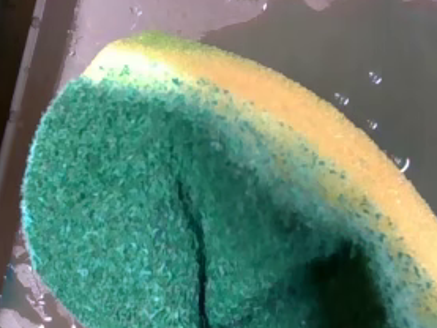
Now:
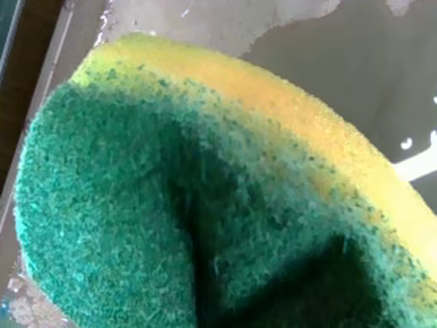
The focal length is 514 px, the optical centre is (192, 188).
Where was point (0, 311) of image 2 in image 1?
[7, 275]
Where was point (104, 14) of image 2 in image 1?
[70, 31]
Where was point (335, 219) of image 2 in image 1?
moved
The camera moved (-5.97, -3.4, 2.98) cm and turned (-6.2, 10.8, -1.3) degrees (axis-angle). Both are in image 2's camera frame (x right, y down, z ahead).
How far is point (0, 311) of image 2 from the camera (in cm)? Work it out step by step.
Same point in image 1: (7, 275)
Lens distortion: small
With the camera's turn undone = (7, 275) rotated by (6.2, -10.8, 1.3) degrees = (-110, 218)
Shift in x = -110 - 0 = -110 px
Pixels from centre = -110 - 192 = -302 px
Depth = (focal length × move right - pixels from centre × move ahead) / shift = (514 × (-5.97) - (-302) × 2.98) / (-110) = (-3068.58 - (-899.96)) / (-110) = -2168.62 / (-110) = 19.7 cm
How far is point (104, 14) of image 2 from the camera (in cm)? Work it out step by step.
Same point in image 1: (70, 31)
Lens distortion: small
With the camera's turn undone = (70, 31) rotated by (6.2, -10.8, 1.3) degrees = (-42, -50)
Shift in x = -42 - 104 = -146 px
Pixels from centre = -42 - 192 = -234 px
Depth = (focal length × move right - pixels from centre × move ahead) / shift = (514 × (-5.97) - (-234) × 2.98) / (-146) = (-3068.58 - (-697.32)) / (-146) = -2371.26 / (-146) = 16.2 cm
